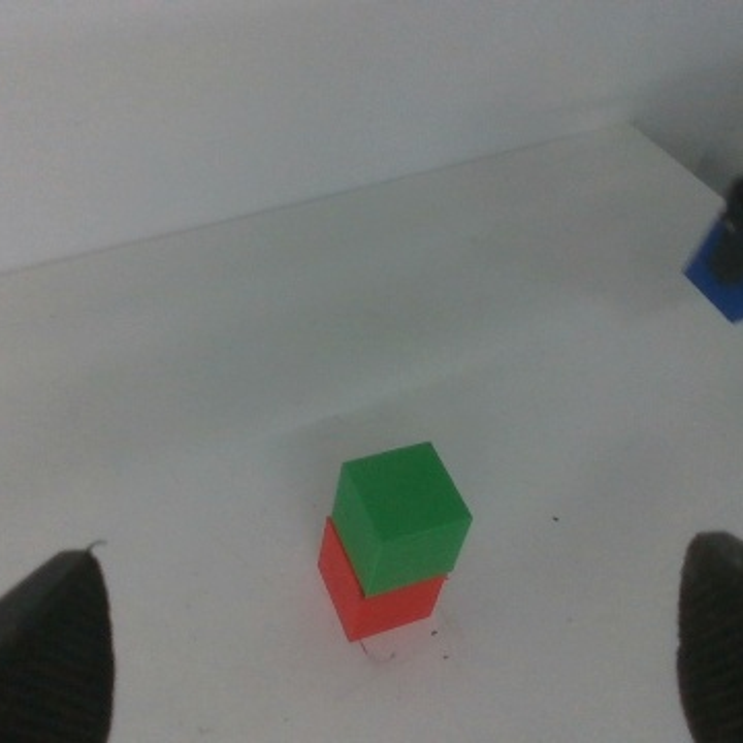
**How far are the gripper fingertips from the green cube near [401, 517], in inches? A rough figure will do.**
13

